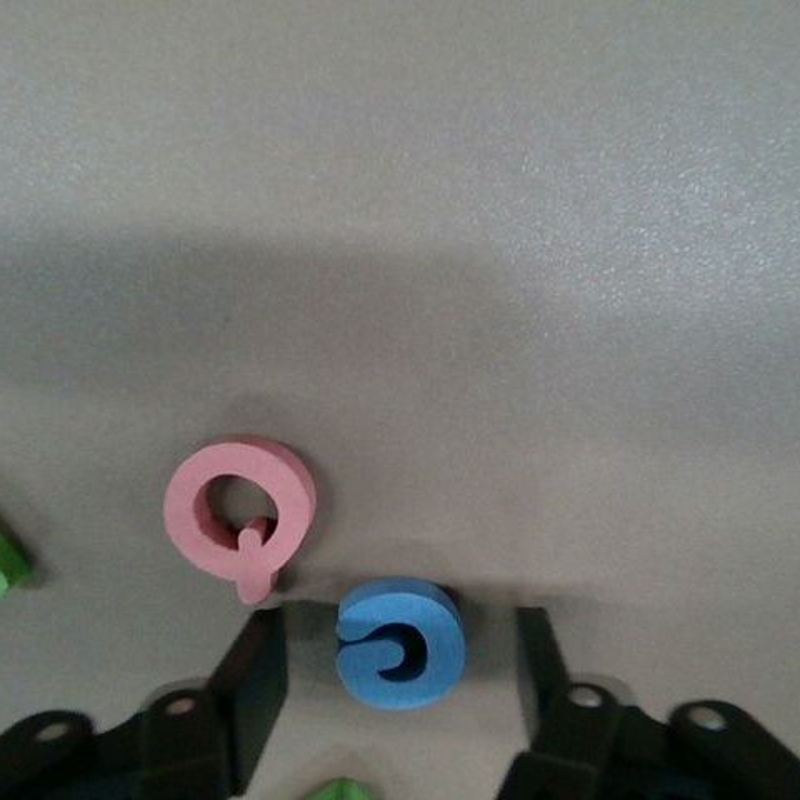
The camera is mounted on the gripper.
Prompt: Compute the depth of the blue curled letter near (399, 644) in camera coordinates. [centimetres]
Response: 15.1 centimetres

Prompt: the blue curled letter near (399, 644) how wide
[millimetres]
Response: 30 millimetres

